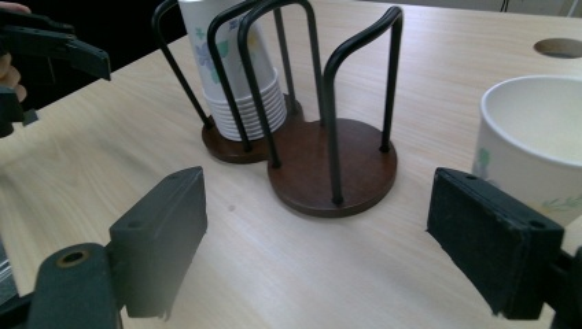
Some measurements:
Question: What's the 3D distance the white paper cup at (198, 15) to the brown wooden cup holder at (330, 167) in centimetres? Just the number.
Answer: 14.4

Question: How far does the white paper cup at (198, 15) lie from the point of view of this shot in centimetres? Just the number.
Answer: 21.3

